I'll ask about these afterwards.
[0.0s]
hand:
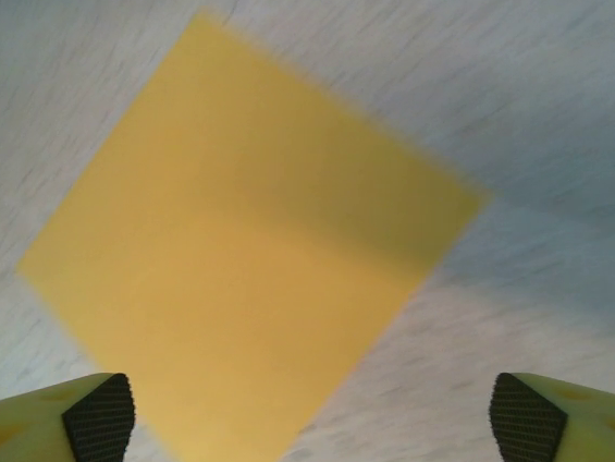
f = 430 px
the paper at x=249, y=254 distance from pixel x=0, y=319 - 166mm
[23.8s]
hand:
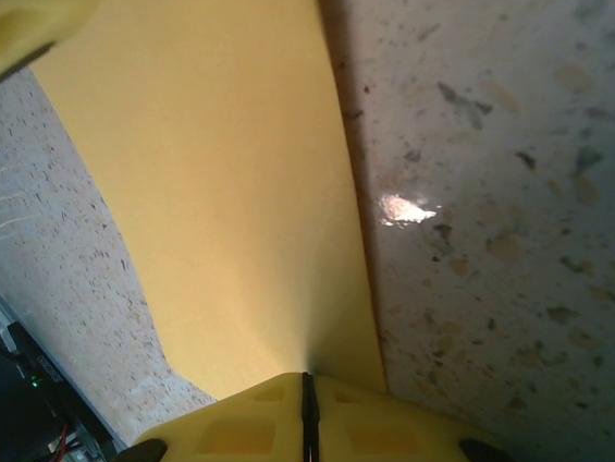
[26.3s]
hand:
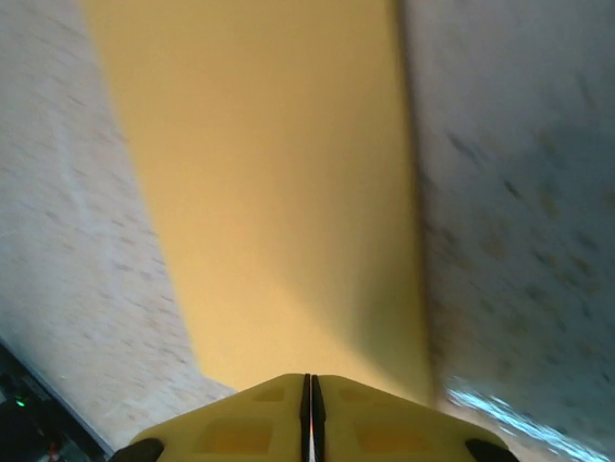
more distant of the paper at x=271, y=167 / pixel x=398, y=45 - The paper at x=271, y=167
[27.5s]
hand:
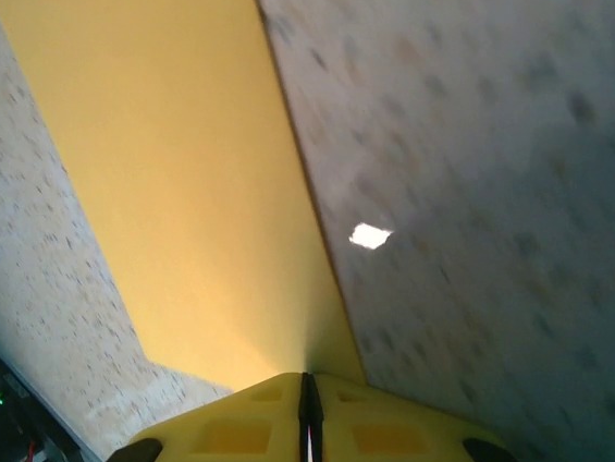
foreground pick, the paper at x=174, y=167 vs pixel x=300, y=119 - Pixel x=300, y=119
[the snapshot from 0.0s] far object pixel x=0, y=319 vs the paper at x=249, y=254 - Pixel x=0, y=319
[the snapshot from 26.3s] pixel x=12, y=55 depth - 158mm
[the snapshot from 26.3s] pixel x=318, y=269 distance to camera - 101mm
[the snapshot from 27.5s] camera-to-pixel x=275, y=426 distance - 66mm
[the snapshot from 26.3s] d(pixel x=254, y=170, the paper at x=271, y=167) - 6mm
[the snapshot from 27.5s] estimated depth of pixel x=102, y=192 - 121mm
